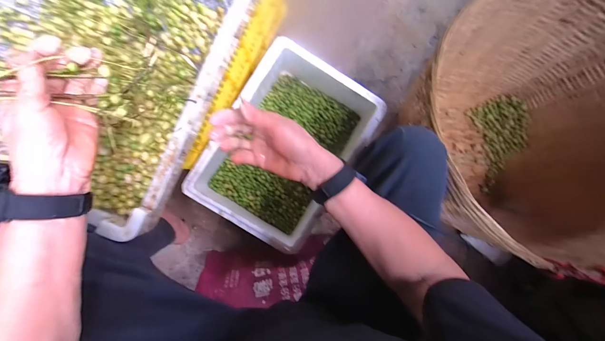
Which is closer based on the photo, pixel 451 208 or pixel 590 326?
pixel 451 208

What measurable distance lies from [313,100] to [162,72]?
1.315 ft

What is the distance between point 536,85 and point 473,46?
0.228 m

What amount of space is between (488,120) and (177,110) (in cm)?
89.4

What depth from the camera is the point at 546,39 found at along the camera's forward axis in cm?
65.1

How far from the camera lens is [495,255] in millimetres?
788

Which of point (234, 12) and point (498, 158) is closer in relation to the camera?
point (234, 12)

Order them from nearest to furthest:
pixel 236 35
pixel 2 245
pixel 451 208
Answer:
pixel 2 245, pixel 236 35, pixel 451 208

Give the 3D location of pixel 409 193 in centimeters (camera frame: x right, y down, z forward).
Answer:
(17.5, 3.7, 43.9)

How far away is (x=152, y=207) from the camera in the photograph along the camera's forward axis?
44.1cm

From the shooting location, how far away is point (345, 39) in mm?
838

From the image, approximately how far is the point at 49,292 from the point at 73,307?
29 millimetres

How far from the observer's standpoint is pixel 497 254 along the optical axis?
2.564 ft

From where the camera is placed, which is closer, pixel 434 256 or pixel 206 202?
pixel 434 256

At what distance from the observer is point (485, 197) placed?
857 mm

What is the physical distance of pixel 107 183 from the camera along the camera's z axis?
1.496ft

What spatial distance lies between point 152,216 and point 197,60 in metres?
0.284

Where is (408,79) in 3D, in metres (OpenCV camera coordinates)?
(0.347, -0.297, 0.878)

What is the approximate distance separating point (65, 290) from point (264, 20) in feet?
2.203

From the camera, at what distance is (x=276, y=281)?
1.933 ft

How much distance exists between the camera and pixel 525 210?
825 millimetres

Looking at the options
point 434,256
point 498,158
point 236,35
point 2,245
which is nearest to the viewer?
point 2,245

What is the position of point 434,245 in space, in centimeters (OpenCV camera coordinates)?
(16.6, 9.4, 33.9)
